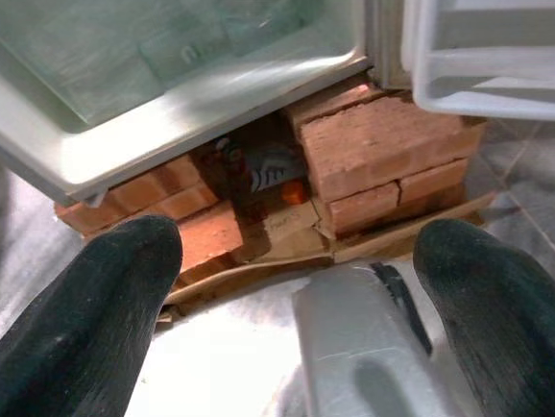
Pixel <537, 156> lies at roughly 64.5 centimetres from the camera.
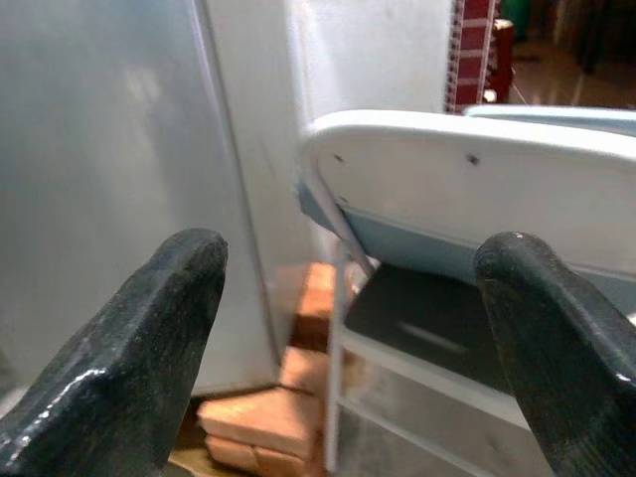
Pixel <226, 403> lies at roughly 78.5 centimetres from the camera.
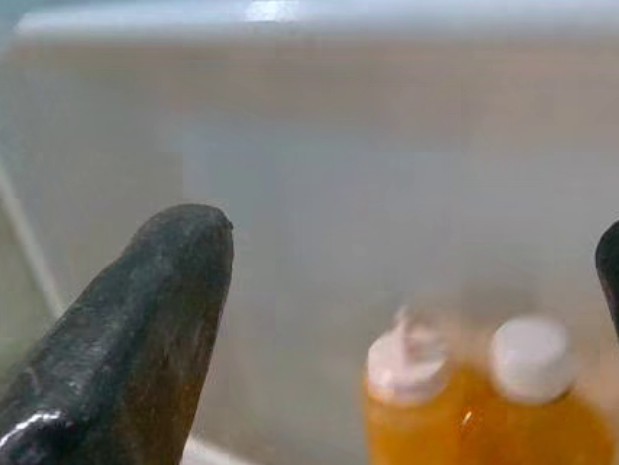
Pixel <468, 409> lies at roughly 23.2 centimetres from the camera.
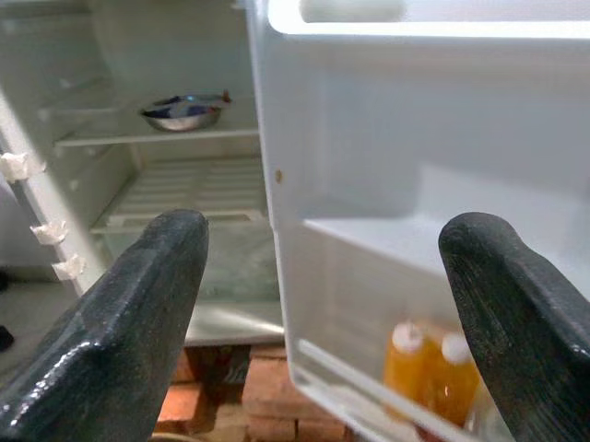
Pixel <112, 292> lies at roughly 6.4 centimetres from the camera.
